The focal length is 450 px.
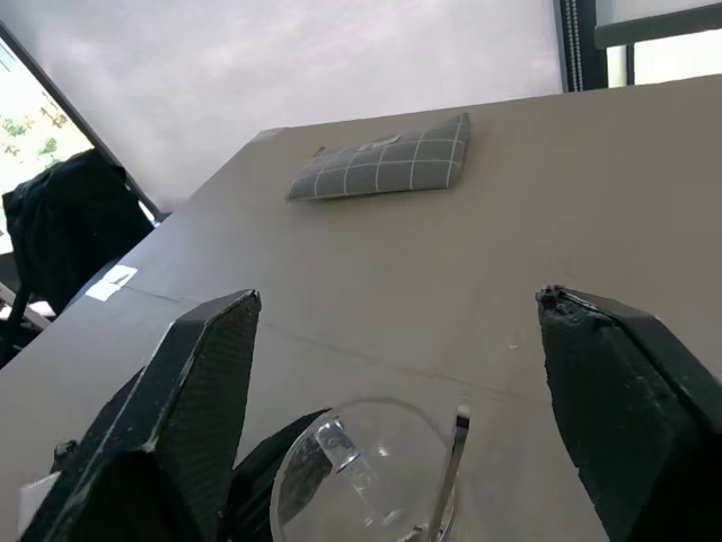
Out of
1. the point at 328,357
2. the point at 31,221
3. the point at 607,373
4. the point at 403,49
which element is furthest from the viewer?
the point at 31,221

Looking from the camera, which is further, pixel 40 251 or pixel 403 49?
pixel 40 251

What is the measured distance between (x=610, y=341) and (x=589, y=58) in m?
0.691

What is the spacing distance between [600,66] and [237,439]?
0.721 meters

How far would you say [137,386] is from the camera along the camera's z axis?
6.3 cm

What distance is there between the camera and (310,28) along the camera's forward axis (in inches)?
32.79

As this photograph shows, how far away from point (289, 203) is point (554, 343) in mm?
522

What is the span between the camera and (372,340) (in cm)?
35.5

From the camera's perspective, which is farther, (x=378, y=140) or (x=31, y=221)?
(x=31, y=221)

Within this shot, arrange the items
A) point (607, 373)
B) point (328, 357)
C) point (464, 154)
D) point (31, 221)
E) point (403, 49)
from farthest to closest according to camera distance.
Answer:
point (31, 221) > point (403, 49) > point (464, 154) > point (328, 357) > point (607, 373)

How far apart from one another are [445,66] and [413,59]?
0.194 ft

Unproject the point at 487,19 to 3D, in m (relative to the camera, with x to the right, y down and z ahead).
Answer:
(0.197, -0.384, 0.673)

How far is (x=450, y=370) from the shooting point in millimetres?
304

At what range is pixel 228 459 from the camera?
0.077 m

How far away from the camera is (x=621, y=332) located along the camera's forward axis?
2.84 inches

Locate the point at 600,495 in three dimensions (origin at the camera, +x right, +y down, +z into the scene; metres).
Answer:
(0.040, 0.037, 0.074)

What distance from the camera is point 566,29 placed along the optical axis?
618 mm

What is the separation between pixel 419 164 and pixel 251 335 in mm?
406

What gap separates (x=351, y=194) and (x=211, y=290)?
0.636 ft

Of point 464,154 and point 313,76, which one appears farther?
point 313,76

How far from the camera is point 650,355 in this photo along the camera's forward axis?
0.217 feet

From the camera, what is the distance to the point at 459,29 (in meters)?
0.703

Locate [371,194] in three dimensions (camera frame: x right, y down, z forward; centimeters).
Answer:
(1.7, -8.9, 51.5)
